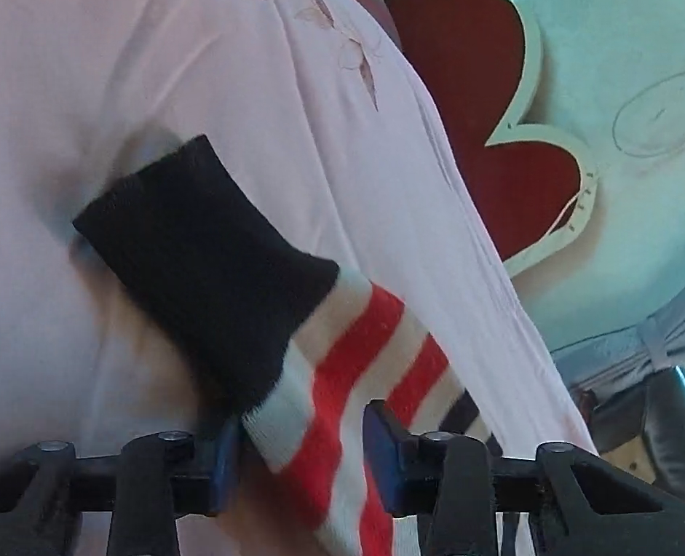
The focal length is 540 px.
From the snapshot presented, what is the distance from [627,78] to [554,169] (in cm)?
42.4

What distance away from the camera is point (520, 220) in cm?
167.9

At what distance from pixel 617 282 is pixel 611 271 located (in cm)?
3.9

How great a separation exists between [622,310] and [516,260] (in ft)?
1.28

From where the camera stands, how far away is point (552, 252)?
5.381 feet

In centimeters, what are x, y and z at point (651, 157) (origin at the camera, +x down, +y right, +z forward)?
(-38.5, 99.6, 153.1)

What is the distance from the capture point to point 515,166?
1679mm

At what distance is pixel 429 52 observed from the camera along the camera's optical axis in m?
1.78

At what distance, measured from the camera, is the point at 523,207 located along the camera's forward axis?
167.2 centimetres

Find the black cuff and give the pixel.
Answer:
(204, 263)

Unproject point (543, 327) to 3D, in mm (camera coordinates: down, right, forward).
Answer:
(160, 659, 1710)

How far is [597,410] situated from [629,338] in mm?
238

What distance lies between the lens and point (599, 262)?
163.0cm

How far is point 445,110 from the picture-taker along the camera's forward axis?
1.77 metres

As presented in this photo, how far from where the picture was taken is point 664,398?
142.1 cm
